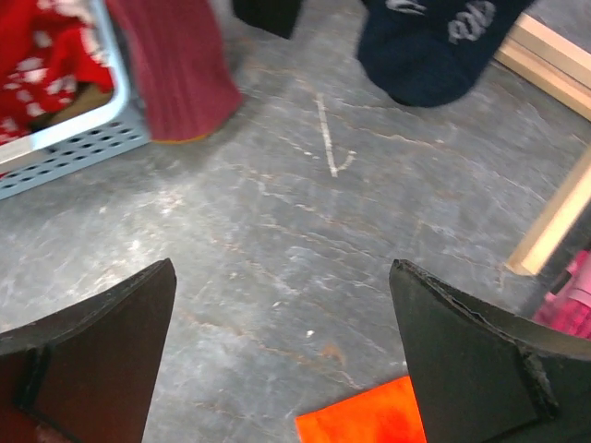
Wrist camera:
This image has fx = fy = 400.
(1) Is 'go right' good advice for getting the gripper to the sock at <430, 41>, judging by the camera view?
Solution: yes
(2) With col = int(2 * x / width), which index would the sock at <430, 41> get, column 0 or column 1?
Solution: column 1
